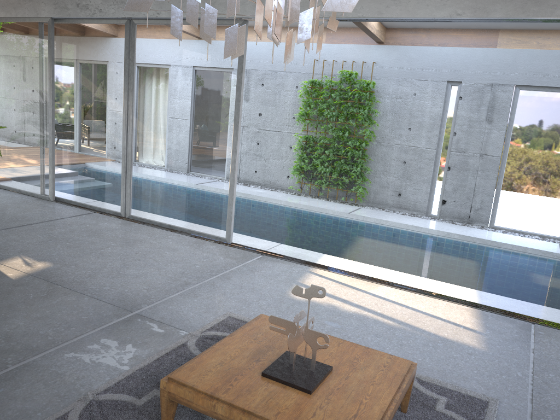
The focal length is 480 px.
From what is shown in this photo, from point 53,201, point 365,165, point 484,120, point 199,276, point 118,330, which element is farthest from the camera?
point 365,165

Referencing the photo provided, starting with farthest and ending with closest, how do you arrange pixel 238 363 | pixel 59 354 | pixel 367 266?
1. pixel 367 266
2. pixel 59 354
3. pixel 238 363

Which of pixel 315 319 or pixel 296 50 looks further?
pixel 296 50

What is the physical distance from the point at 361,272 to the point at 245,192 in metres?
4.63

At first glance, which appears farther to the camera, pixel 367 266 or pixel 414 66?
pixel 414 66

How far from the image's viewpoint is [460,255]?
22.8 ft

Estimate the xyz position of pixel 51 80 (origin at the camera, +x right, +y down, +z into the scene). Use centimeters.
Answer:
(-342, -193, 725)

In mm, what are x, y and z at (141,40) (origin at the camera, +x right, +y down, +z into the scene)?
(-1845, -2260, 6453)

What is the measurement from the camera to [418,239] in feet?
25.1

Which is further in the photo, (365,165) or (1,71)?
(365,165)

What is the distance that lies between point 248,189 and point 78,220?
164 inches

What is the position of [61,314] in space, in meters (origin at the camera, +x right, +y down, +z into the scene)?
(-1.75, 0.84, 3.89)

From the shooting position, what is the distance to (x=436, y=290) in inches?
207

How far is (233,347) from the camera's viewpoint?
2907 millimetres

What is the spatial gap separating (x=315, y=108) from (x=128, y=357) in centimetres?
740

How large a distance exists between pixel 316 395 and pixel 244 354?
0.53 metres

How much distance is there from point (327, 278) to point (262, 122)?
5864 mm

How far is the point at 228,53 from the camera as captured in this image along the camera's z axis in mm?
1603

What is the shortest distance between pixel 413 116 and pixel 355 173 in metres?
1.50

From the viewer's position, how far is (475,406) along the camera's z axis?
314 centimetres

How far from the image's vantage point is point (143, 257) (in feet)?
17.7

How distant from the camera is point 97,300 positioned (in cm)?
421

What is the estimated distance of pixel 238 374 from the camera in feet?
8.60
